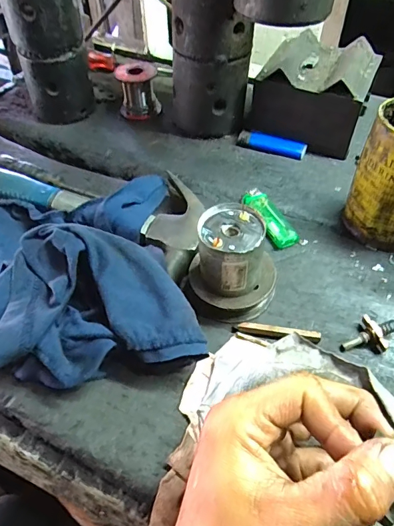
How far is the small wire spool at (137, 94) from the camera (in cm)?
54.0
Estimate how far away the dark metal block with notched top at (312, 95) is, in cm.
49.7
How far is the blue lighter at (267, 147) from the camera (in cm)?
49.4
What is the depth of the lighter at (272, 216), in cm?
41.3
